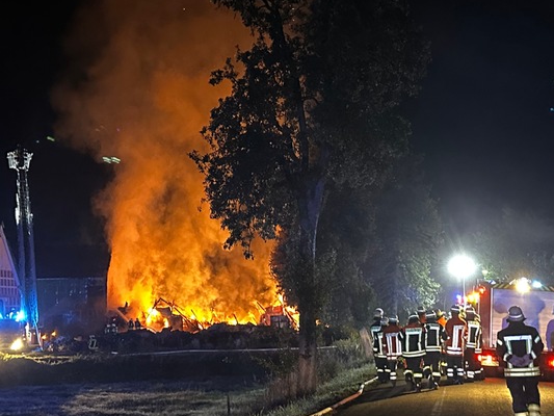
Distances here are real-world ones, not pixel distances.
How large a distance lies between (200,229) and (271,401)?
36619 mm

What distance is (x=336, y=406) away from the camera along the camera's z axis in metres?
16.6

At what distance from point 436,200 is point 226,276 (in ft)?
48.0

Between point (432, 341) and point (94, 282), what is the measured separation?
50563 millimetres

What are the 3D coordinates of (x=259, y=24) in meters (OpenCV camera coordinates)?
(-0.55, -5.71, 26.15)

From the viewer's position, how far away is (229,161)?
26842 millimetres

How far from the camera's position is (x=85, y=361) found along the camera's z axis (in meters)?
34.3

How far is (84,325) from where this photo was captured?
57166mm

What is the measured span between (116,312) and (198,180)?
424 inches

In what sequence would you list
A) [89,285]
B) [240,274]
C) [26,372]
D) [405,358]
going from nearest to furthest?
1. [405,358]
2. [26,372]
3. [240,274]
4. [89,285]

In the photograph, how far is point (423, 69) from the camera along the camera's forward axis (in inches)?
1070

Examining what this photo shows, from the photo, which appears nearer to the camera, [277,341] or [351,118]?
[351,118]

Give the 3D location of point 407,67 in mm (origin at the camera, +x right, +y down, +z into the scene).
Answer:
(4188, -4501, 26761)

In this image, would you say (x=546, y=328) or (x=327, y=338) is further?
(x=327, y=338)

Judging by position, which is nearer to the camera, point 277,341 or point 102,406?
point 102,406

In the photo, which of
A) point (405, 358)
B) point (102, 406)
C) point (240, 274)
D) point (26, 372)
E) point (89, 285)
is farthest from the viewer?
point (89, 285)

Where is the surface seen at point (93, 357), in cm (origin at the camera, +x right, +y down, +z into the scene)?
(-777, 630, 3564)

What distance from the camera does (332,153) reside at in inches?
1039

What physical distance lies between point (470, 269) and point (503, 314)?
12.7 metres

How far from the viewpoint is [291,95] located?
25840mm

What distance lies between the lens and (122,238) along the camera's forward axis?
56527 millimetres

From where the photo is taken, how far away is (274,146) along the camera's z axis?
86.1 feet

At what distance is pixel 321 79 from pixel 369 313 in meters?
16.9
